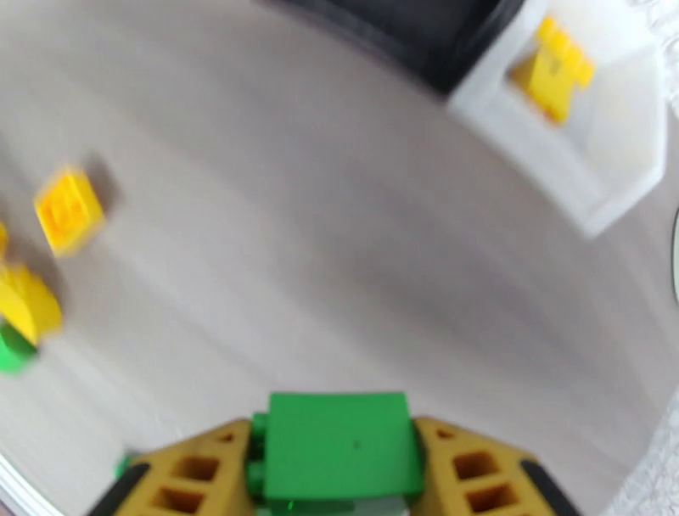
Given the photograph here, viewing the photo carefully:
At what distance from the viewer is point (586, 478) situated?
218 millimetres

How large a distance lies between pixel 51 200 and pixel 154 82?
8.9 centimetres

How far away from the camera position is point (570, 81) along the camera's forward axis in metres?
0.158

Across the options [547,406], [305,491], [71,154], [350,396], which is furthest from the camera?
[547,406]

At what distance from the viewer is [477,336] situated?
19.1cm

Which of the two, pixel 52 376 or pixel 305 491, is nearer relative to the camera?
pixel 305 491

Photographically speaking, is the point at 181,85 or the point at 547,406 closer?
the point at 181,85

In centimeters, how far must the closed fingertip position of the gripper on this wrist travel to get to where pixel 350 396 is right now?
1.2

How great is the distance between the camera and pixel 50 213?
142 millimetres

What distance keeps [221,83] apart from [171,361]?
153 millimetres

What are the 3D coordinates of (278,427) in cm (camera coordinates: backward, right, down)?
(-8.0, -1.4, 4.2)

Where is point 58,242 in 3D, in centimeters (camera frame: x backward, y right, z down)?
(-14.0, -14.6, -1.0)

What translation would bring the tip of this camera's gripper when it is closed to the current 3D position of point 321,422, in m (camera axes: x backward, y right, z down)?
(0.006, -0.006, -0.007)

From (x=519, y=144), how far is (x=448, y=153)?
0.043 metres

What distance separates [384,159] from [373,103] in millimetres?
33

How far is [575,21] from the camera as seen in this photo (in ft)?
0.568

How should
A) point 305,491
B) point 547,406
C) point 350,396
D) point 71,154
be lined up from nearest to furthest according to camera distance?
point 305,491 < point 350,396 < point 71,154 < point 547,406

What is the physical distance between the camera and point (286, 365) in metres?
0.178

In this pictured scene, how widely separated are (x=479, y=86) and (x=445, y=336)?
133 mm

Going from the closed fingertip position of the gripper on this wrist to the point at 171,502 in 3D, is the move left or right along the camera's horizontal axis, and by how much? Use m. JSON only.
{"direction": "left", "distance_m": 0.035}

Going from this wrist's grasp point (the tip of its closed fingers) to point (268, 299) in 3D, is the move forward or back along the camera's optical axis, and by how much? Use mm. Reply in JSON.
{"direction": "forward", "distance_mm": 86}

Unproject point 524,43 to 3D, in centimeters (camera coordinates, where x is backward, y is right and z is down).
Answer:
(-11.8, 8.5, -9.8)

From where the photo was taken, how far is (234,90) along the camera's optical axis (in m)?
0.169

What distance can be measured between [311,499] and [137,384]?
0.496 feet

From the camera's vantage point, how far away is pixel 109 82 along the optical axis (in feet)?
0.518

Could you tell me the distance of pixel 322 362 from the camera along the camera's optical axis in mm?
180

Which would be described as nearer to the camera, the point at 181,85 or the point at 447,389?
the point at 181,85
